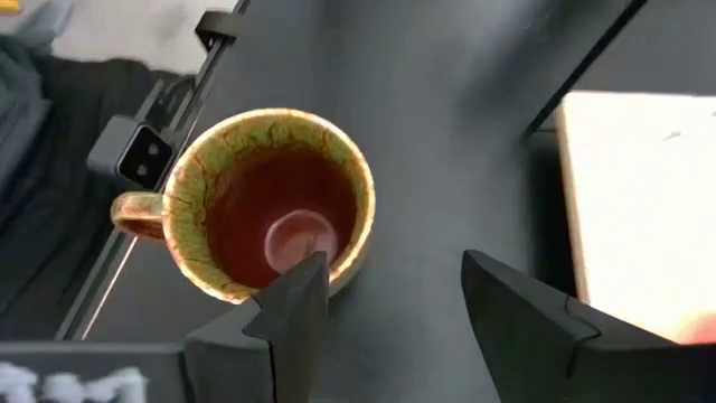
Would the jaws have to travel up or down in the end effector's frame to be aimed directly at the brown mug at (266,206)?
down
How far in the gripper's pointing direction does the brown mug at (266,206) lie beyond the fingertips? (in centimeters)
14.1
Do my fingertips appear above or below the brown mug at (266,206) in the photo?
below
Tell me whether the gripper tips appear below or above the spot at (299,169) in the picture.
below
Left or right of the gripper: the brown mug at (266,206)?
left
